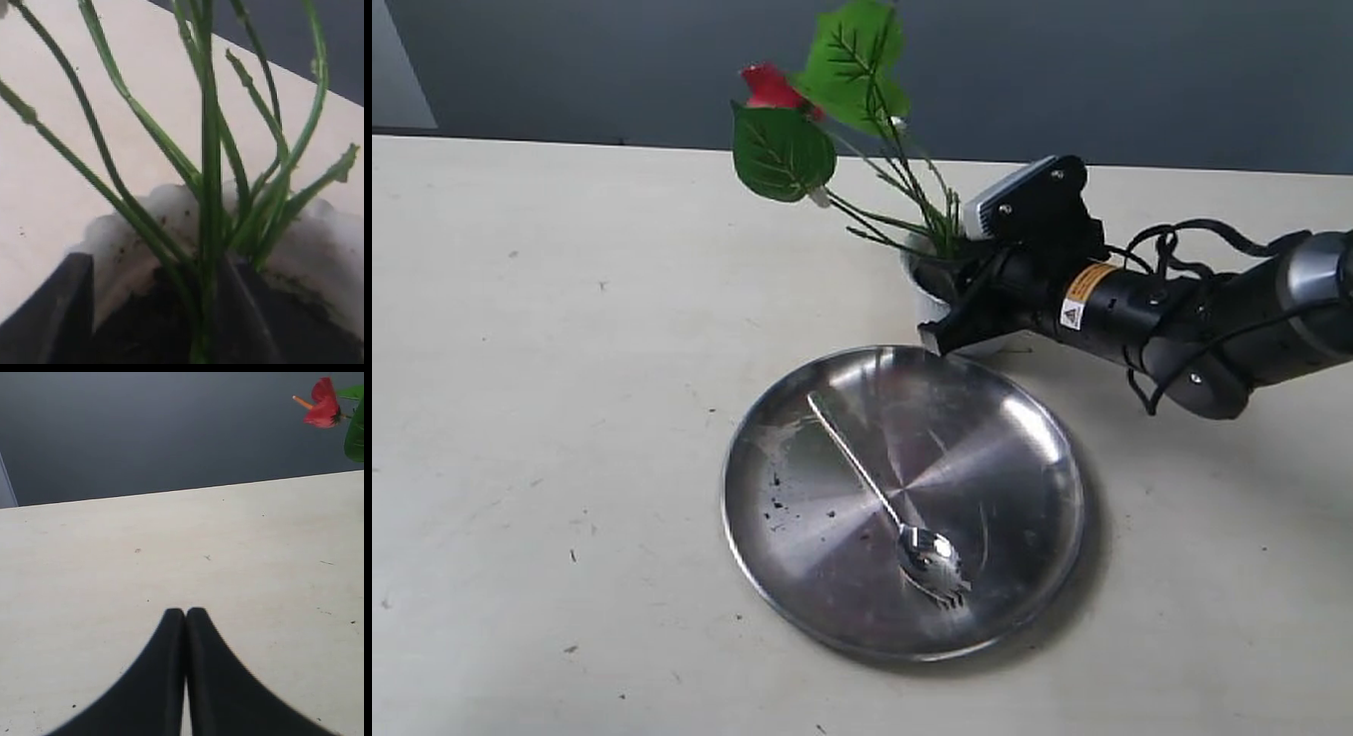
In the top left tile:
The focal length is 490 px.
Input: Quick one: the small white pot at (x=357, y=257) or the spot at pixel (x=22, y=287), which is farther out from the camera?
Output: That would be the spot at pixel (x=22, y=287).
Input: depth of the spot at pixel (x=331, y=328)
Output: Approximately 17.9 cm.
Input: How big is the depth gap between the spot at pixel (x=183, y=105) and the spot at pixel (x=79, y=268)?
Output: Approximately 26.1 cm.
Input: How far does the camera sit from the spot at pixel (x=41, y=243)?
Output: The spot at pixel (x=41, y=243) sits about 25.4 cm away.
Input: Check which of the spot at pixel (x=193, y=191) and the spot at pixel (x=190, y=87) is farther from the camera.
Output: Looks like the spot at pixel (x=190, y=87).
